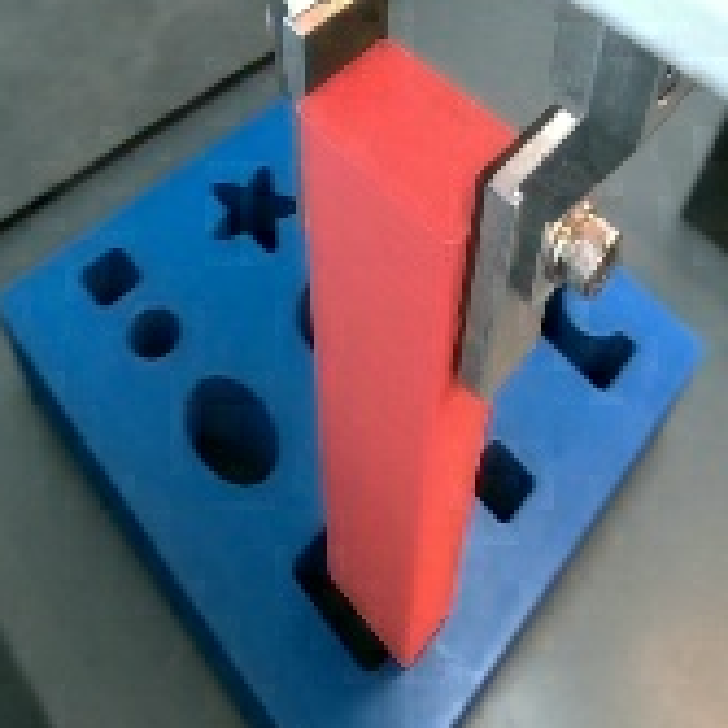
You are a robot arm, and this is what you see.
Input: Where in the image can you see the star?
Output: [250, 215]
Input: From this vantage point, how far off is the spot at pixel [516, 411] in mm?
Output: About 290 millimeters.
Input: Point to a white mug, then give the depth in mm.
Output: I can't see the white mug here.
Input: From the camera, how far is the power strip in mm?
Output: I can't tell, because I don't see any power strip.
Input: What's the z-distance of the spot at pixel [228, 93] from the camera in mm?
Output: About 456 millimeters.
